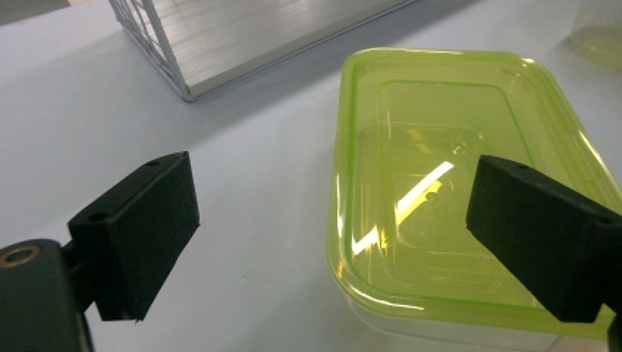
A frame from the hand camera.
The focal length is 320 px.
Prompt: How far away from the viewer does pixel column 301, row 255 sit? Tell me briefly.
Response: Roughly 16.3 centimeters.

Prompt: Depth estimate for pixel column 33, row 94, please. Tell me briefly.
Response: Maybe 25.9 centimeters.

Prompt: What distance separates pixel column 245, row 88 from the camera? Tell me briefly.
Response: Somewhere near 25.2 centimeters.

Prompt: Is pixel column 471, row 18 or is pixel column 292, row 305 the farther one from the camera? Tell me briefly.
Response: Farther: pixel column 471, row 18

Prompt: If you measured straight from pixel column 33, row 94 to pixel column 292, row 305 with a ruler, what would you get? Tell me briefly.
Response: About 27.6 centimeters.

